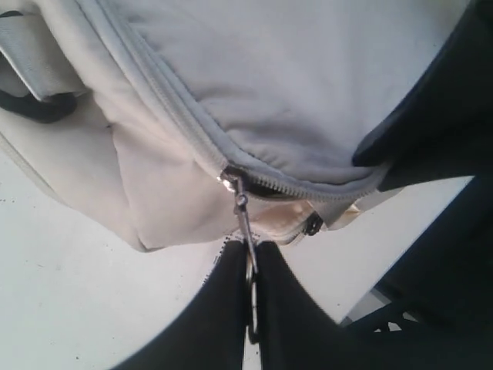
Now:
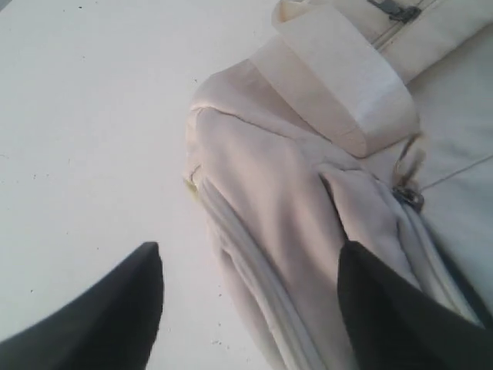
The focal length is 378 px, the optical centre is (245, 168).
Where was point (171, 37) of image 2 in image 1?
out of view
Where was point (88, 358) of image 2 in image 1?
on the gripper
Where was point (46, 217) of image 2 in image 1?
out of view
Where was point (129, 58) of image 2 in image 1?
out of view
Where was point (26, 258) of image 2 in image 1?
out of view
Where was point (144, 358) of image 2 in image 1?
on the gripper
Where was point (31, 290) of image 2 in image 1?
out of view
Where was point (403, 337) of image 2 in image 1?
on the gripper
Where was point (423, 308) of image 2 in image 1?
on the gripper
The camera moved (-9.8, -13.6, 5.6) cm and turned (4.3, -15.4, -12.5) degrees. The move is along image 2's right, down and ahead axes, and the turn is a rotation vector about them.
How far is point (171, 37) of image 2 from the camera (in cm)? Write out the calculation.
Match in image 1: out of view, so can't triangulate
Depth by eye ≈ 36.5 cm
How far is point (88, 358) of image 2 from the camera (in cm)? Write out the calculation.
Match in image 1: it moves with the camera, so can't triangulate
Depth by eye ≈ 6.7 cm
